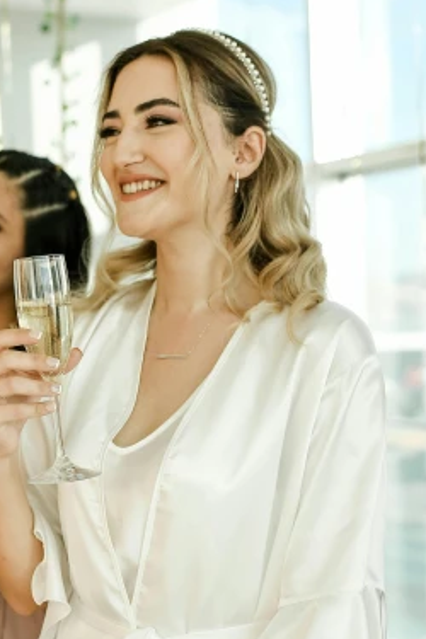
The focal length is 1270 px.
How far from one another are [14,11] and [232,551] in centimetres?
527

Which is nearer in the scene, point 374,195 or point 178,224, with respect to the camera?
point 178,224

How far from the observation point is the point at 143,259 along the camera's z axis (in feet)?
6.74

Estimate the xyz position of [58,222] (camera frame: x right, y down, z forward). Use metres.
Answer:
(-0.33, -0.21, 2.75)

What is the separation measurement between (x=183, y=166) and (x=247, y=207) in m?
0.16

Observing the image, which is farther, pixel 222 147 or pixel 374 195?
pixel 374 195

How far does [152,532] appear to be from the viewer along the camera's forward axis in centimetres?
163

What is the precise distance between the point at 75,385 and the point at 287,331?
1.16 ft

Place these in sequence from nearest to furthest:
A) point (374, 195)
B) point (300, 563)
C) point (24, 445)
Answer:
point (300, 563) < point (24, 445) < point (374, 195)

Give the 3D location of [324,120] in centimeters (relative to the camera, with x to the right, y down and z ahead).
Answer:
(55, -98, 633)

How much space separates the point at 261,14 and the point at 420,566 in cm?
283

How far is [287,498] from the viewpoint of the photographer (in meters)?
1.62

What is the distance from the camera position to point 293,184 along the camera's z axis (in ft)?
6.38

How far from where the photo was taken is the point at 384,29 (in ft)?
19.6

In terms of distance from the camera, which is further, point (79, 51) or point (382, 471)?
point (79, 51)

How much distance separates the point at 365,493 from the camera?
159 cm

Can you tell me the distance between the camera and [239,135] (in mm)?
1877

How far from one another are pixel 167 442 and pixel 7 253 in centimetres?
107

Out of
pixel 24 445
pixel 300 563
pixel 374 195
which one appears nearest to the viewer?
pixel 300 563

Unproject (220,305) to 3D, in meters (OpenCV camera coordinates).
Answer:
(0.01, -0.02, 1.85)

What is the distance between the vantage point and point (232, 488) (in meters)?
1.62

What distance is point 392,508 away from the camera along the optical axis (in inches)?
246

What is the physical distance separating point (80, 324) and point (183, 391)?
0.87 ft
